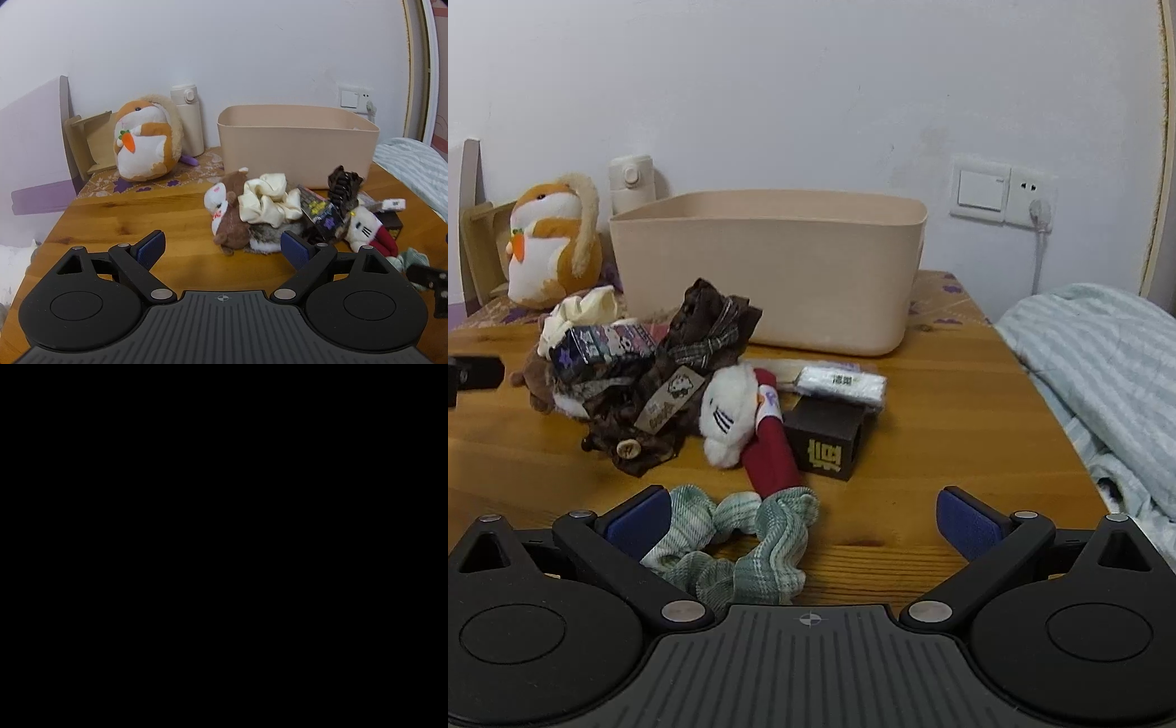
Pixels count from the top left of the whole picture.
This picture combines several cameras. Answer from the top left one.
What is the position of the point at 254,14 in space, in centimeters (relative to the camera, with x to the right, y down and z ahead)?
(8.0, -44.2, 41.0)

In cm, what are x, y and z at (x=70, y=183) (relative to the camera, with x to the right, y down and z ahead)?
(-42.6, -0.3, 46.7)

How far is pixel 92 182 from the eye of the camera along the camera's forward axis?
456 mm

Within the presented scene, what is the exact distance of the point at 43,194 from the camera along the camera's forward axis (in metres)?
0.468

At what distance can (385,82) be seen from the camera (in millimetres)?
518

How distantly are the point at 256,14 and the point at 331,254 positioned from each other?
578 mm

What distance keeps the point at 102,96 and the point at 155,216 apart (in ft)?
1.301

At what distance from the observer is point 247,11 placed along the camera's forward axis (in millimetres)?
405

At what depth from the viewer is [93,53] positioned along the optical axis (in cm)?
40.5

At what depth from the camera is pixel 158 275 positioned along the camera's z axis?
0.228 metres

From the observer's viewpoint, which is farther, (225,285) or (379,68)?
(379,68)

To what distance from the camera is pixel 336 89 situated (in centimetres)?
52.9

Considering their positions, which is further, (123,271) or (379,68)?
(379,68)

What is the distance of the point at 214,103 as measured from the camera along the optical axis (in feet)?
1.729

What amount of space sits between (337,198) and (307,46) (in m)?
0.482

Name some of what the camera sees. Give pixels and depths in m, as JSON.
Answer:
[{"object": "patterned mat", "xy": [158, 182], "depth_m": 0.431}]

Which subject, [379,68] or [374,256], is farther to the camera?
[379,68]

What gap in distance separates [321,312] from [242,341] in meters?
0.025
